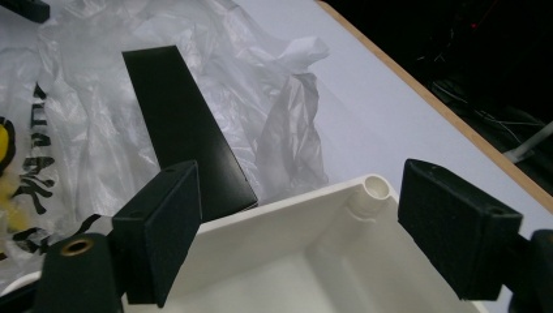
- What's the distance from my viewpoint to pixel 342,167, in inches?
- 11.3 in.
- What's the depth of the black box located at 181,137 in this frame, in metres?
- 0.201 m.
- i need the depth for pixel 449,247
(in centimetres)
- 7.4 cm.
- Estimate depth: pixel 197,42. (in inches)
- 13.0 in.
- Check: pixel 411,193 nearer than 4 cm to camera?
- No.
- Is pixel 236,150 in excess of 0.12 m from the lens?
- Yes.
